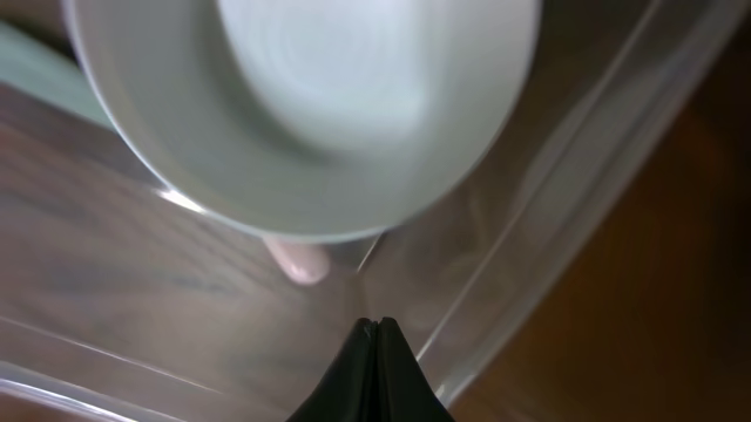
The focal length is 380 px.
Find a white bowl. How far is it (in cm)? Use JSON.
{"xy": [313, 122], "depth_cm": 14.7}
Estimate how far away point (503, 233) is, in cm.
19.3
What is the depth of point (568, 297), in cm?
20.7
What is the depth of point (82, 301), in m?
0.204
